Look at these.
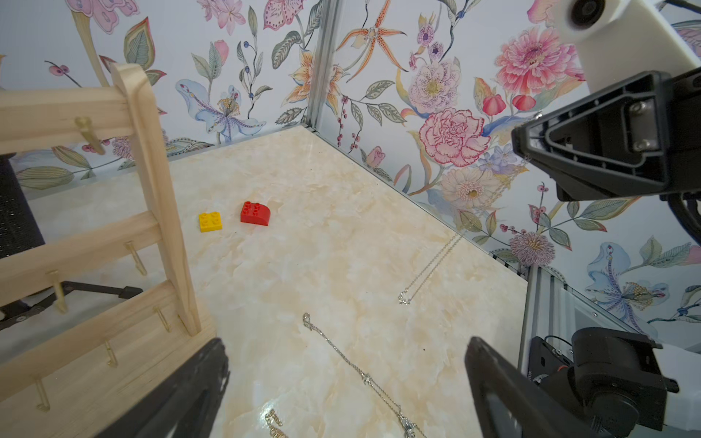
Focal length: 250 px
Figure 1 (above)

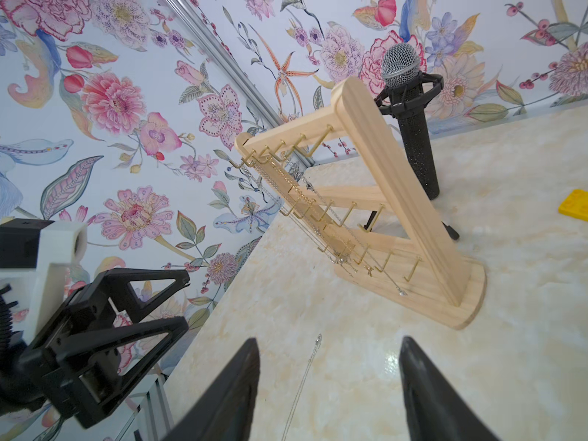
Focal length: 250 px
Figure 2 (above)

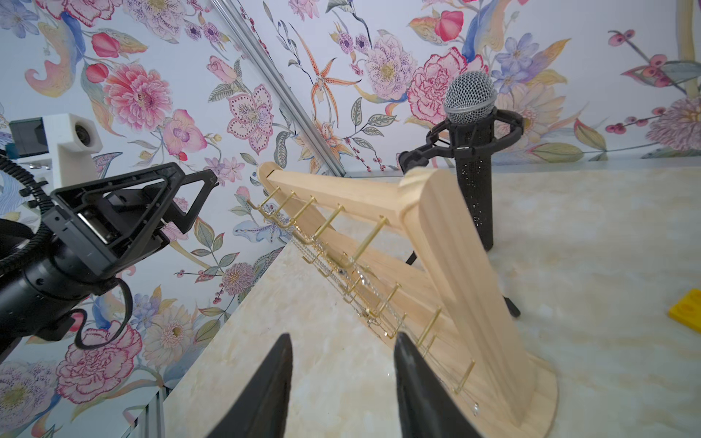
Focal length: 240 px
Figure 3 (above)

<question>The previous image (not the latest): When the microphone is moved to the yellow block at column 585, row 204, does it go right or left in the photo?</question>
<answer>Right</answer>
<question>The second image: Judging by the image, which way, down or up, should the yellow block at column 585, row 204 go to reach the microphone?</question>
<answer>Up</answer>
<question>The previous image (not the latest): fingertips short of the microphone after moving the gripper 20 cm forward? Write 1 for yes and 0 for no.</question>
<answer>1</answer>
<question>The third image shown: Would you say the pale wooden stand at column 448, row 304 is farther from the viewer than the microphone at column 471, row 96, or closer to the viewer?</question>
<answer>Closer</answer>
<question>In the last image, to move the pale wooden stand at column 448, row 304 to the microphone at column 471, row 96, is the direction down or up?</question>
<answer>Up</answer>
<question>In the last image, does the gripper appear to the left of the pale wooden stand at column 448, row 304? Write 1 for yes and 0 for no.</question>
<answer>1</answer>
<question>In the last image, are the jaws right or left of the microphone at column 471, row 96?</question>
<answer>Left</answer>
